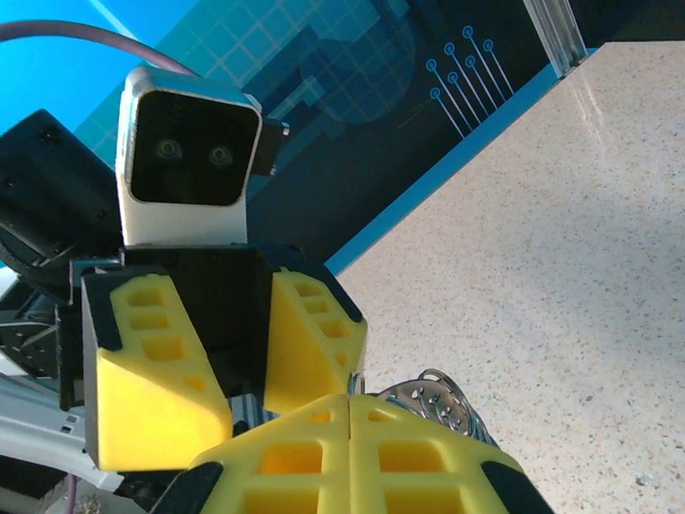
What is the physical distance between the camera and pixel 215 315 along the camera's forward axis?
0.566ft

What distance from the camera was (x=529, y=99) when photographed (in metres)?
0.676

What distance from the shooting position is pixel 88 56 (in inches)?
21.15

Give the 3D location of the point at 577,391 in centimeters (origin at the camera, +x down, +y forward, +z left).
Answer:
(10.6, 33.8, -19.0)

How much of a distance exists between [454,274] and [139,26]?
20.27 inches

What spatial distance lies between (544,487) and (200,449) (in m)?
0.304

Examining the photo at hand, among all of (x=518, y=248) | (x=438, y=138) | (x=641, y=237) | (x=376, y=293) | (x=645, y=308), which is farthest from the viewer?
(x=438, y=138)

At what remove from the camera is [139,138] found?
137mm

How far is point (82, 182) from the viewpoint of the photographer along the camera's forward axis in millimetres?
202

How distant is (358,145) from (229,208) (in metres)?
0.547

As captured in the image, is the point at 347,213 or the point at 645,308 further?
the point at 347,213

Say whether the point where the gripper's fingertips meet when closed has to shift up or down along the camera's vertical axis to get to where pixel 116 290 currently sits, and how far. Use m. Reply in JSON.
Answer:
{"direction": "up", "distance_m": 0.026}

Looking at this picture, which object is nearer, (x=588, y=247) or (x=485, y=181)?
(x=588, y=247)

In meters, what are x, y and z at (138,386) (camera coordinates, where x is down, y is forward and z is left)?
(0.030, 0.101, 0.050)

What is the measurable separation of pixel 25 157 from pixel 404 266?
0.466m

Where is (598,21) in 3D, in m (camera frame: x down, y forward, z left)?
(-0.354, 0.612, -0.377)

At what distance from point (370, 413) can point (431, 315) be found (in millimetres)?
427

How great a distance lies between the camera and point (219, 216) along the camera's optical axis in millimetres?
168

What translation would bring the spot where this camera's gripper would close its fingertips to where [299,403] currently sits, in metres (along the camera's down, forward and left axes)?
(0.013, 0.048, 0.017)

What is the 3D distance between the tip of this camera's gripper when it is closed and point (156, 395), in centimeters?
4.7

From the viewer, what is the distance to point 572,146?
1.724 ft

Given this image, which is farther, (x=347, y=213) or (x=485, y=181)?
(x=347, y=213)

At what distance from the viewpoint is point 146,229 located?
0.157m

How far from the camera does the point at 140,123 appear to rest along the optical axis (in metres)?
0.134

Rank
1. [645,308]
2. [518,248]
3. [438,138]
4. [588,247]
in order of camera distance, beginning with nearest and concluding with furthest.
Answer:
[645,308]
[588,247]
[518,248]
[438,138]

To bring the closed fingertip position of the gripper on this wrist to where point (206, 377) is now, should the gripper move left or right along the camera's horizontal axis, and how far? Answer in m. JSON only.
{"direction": "left", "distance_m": 0.037}
